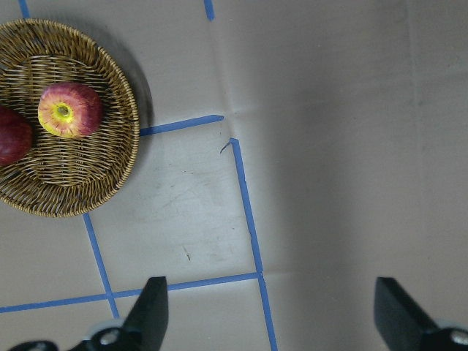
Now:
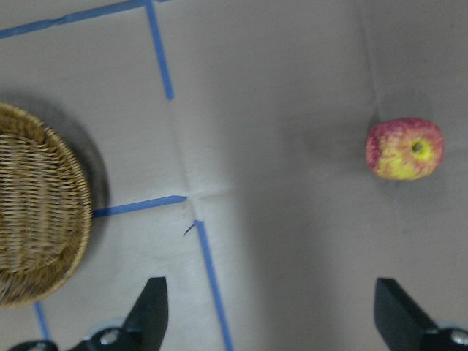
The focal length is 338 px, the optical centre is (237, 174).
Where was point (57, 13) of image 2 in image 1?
out of view
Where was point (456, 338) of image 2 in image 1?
on the gripper
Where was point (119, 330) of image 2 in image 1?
on the gripper
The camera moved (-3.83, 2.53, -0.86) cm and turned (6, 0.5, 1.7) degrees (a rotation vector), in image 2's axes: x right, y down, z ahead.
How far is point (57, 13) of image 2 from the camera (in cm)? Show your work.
Match in image 1: out of view, so can't triangulate
Depth by eye ≈ 43.8 cm
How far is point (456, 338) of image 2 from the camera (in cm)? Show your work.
Match in image 1: it moves with the camera, so can't triangulate
Depth by eye ≈ 9.8 cm
